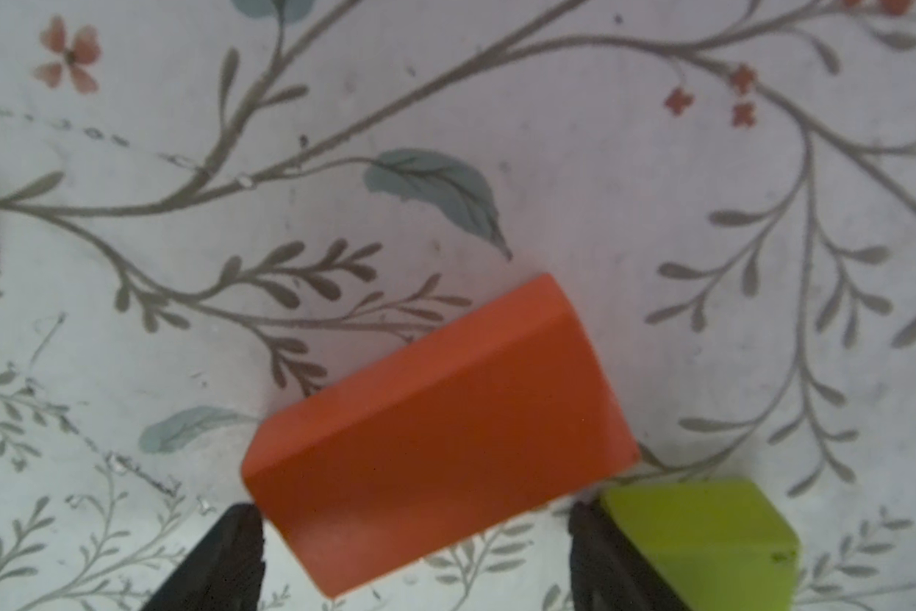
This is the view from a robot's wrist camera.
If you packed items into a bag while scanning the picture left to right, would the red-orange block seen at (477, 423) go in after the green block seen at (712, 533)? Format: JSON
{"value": "no"}
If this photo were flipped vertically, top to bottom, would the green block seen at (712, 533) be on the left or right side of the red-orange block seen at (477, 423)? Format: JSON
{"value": "right"}
